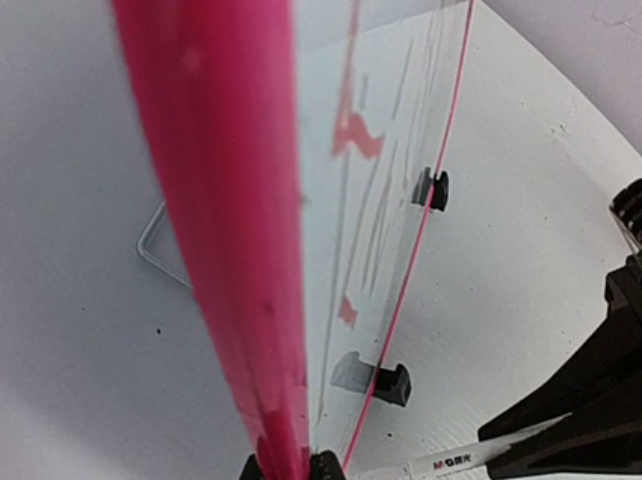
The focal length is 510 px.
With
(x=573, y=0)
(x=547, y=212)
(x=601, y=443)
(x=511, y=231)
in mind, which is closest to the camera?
(x=601, y=443)

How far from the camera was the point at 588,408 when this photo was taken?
17.2cm

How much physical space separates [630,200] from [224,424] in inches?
8.32

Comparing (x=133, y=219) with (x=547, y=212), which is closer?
(x=133, y=219)

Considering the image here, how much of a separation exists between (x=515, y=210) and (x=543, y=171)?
0.086m

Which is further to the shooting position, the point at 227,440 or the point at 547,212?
the point at 547,212

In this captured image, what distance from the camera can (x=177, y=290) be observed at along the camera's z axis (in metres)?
0.275

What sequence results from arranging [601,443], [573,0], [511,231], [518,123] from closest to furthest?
1. [601,443]
2. [511,231]
3. [518,123]
4. [573,0]

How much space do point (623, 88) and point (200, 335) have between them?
654 mm

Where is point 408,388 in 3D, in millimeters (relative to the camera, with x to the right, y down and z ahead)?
(50, 85, 282)

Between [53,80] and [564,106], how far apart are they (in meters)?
0.563

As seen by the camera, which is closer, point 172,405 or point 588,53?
point 172,405

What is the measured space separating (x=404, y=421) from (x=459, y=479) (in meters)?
0.054

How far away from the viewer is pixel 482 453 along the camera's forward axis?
0.619ft

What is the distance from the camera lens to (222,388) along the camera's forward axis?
25.9cm

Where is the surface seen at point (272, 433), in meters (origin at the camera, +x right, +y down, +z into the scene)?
(-0.006, 0.026, 0.065)

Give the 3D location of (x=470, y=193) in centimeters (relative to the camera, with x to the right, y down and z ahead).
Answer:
(12.5, -3.7, 41.6)

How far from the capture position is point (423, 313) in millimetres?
337

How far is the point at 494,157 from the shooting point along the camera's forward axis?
458 mm

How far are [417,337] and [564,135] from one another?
1.173 ft

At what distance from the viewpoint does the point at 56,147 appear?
0.929ft

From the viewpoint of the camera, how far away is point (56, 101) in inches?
11.71

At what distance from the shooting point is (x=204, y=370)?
26.0 cm
